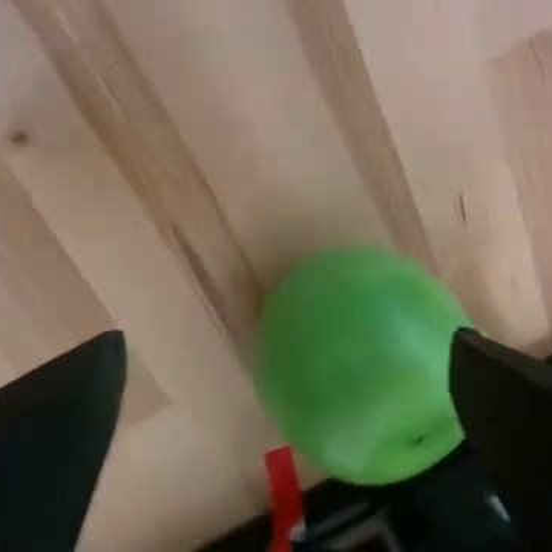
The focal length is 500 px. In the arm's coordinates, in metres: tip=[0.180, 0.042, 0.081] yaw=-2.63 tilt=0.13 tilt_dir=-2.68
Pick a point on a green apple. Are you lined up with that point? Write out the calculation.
Green apple: pixel (322, 321)
Spot straight below the gripper: (245, 239)
Error right in the image: about 0.020 m
Error up in the image: about -0.017 m
Image right, in the arm's axes = (cos(yaw), sin(yaw)) = (cos(-2.63), sin(-2.63)) = (-0.872, -0.490)
Image up, in the arm's axes = (-sin(yaw), cos(yaw)) = (0.490, -0.872)
Move = error right * image right + error up * image up = 0.020 * (-0.872, -0.490) + (-0.017) * (0.490, -0.872) = (-0.026, 0.005) m
Goal = tip + move = (0.180, 0.042) + (-0.026, 0.005) = (0.154, 0.047) m
Length of the move = sqrt((-0.026)^2 + 0.005^2) = 0.026 m
Lined up (within 0.02 m)? 0.026 >= 0.02, so no
